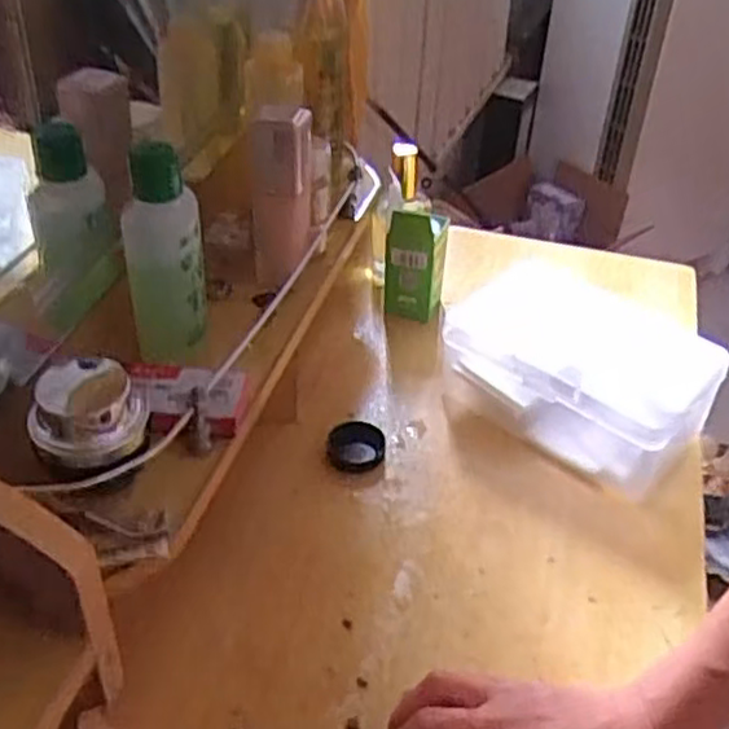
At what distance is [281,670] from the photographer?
0.459 meters

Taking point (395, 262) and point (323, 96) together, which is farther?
point (395, 262)

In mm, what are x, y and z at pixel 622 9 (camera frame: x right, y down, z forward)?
(540, -744, 1790)

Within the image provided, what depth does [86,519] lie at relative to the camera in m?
0.386

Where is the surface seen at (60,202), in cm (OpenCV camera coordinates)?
(-15.5, -8.2, 44.9)

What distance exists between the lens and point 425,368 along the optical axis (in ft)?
2.170

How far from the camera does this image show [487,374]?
59.3 cm

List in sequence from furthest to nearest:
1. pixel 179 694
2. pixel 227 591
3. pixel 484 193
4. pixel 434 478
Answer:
pixel 484 193 > pixel 434 478 > pixel 227 591 > pixel 179 694

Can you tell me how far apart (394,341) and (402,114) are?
781mm

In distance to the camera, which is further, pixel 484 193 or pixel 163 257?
pixel 484 193

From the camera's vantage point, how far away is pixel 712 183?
1.792m

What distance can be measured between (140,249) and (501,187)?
4.534ft

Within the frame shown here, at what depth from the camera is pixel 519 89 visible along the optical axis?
5.667 feet

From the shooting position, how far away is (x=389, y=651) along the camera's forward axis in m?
0.476

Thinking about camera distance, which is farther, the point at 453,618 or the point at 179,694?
the point at 453,618

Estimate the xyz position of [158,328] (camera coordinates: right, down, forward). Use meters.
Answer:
(-0.111, -0.020, 0.474)

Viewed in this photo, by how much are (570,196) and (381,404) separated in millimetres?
1230

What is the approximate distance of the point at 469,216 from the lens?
60.68 inches

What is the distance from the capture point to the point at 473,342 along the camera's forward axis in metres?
0.585

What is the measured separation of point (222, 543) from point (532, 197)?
4.548 ft

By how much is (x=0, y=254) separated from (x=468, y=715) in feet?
1.626

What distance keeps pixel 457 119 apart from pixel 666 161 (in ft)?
1.641

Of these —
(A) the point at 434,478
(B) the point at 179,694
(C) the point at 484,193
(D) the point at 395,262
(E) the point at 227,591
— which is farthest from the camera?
(C) the point at 484,193
